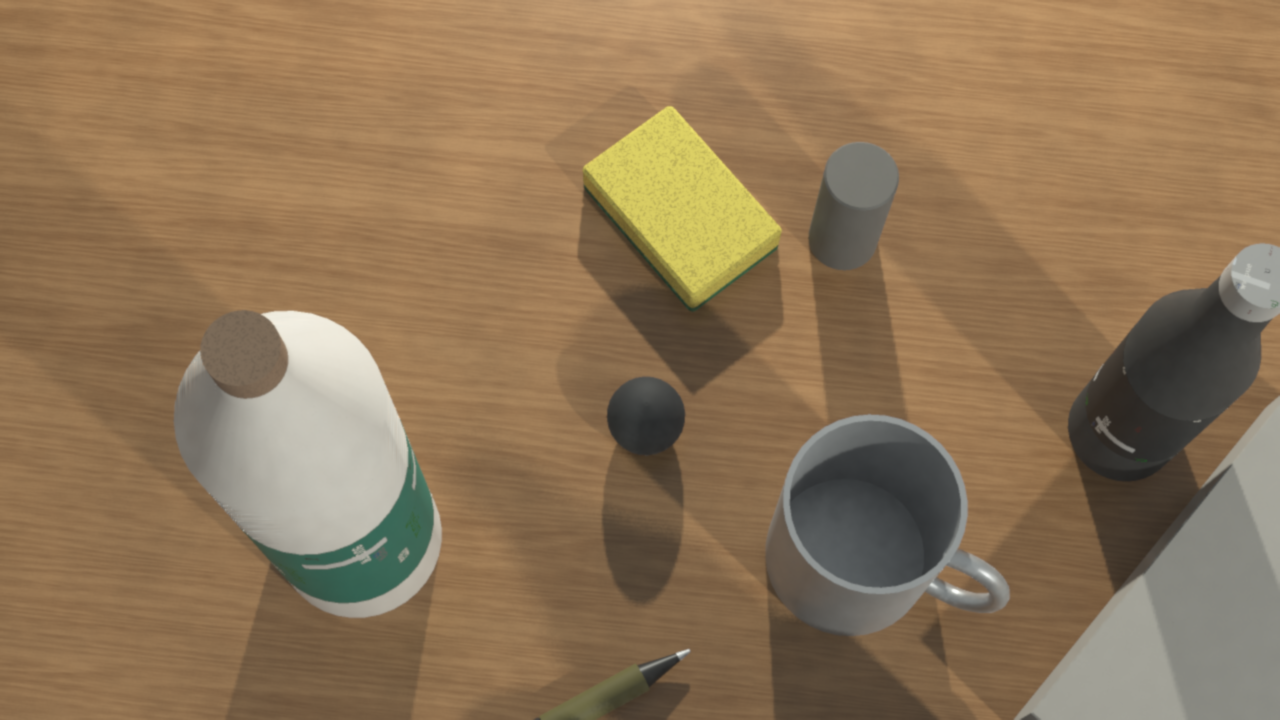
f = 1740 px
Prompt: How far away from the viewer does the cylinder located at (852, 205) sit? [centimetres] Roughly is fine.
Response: I'd say 92 cm.

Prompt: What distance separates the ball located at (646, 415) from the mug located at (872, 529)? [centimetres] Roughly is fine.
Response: The distance is about 14 cm.

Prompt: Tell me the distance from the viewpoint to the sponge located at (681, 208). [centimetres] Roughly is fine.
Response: 98 cm from the camera.

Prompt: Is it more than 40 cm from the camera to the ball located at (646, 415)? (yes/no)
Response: yes

